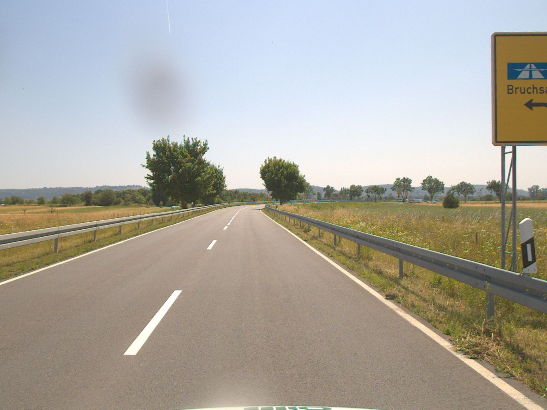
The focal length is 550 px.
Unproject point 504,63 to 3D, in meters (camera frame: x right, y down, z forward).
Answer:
(3.74, -2.20, 9.06)

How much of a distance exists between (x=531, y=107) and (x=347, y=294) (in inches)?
164

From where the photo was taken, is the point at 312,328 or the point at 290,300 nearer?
the point at 312,328

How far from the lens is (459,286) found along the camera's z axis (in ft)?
30.0

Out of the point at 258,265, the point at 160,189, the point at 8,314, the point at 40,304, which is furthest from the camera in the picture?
the point at 160,189

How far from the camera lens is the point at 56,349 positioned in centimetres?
571

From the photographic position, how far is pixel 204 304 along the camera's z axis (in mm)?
8108

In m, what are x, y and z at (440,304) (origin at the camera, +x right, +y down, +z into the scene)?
(2.41, 1.38, 8.04)

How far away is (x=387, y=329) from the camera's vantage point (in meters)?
6.72

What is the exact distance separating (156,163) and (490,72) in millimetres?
64555

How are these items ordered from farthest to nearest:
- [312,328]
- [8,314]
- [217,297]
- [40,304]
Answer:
[217,297]
[40,304]
[8,314]
[312,328]

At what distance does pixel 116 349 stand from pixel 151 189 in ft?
227

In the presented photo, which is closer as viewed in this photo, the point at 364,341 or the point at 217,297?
the point at 364,341

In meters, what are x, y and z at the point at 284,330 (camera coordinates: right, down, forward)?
(0.13, 1.43, 6.58)

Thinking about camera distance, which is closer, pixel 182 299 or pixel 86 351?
pixel 86 351

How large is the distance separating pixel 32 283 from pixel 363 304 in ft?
20.0

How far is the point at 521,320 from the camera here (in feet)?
24.5

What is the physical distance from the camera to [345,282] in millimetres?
10477

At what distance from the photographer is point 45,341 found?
5981 millimetres

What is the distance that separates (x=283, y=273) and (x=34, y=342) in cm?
649

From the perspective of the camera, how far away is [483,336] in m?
5.89

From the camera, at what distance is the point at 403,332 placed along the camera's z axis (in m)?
6.55

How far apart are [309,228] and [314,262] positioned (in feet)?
42.4
